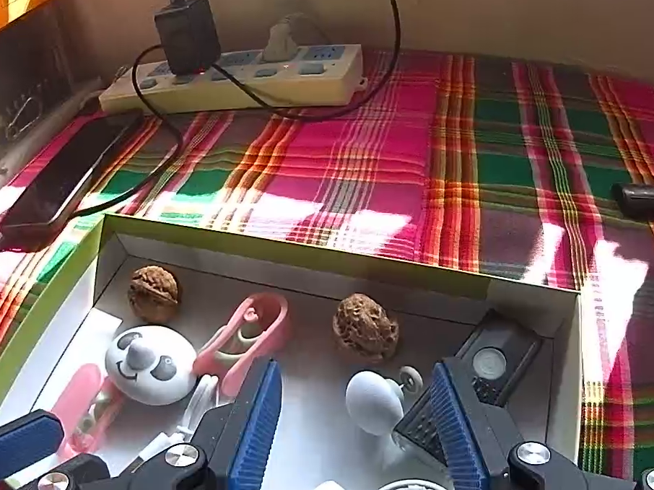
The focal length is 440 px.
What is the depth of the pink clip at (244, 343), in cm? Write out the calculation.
Real size ≈ 4.5 cm
Opposite edges: (216, 375), (285, 298)
Apparent size = √((285 - 216)² + (375 - 298)²) = 103 px
Distance = focal length · real size / apparent size = 440 · 4.5 / 103 = 19.2 cm
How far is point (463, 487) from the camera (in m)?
0.080
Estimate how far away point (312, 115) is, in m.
0.335
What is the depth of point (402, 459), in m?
0.157
